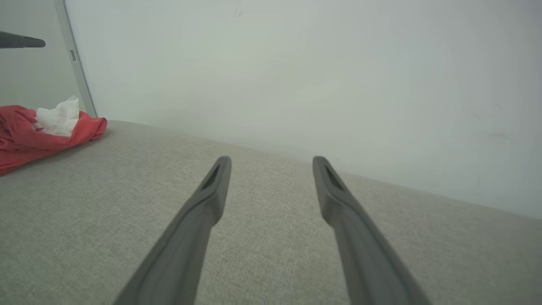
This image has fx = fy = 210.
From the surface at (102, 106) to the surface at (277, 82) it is 76.4 centimetres.
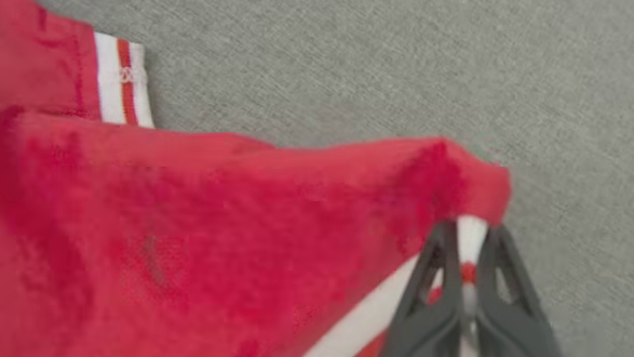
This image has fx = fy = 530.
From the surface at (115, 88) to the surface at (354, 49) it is 8.4 centimetres.
